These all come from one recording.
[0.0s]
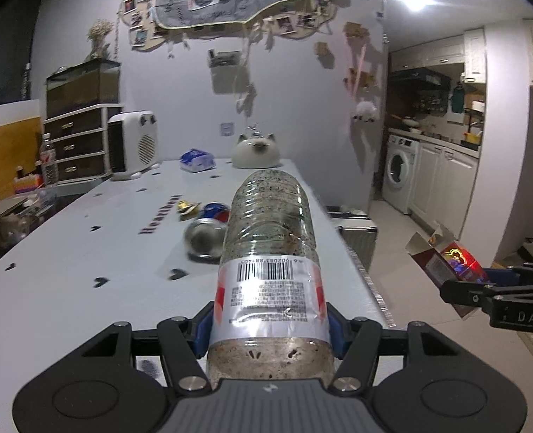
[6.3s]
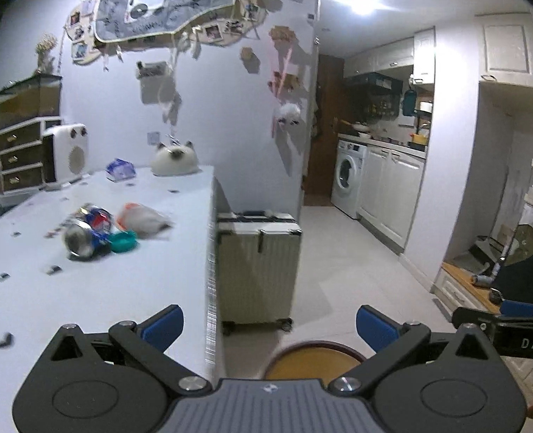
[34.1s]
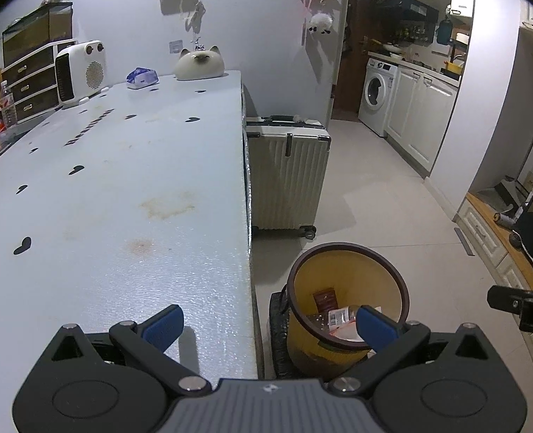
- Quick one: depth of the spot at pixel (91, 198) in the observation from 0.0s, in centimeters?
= 65.9
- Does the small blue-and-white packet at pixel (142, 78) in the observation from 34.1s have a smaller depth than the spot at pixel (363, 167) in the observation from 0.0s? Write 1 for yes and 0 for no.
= 1
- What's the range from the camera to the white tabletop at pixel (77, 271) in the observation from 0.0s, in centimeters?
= 32.6
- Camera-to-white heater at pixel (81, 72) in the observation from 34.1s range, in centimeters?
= 64.8
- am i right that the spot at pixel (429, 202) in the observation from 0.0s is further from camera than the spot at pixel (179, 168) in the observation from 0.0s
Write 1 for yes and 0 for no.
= 1
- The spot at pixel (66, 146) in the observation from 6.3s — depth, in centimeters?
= 73.2
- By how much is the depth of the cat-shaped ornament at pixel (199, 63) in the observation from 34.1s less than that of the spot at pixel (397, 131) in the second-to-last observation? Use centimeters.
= 188.1
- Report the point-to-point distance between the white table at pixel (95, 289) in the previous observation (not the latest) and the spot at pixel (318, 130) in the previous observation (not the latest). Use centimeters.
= 326.9
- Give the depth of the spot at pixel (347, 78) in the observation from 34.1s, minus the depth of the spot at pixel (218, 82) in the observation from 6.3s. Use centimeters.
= 183.4
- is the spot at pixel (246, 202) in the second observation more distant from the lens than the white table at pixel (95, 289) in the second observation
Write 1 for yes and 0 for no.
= 1
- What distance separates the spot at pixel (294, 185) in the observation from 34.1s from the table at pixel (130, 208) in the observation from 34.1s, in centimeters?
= 90.6
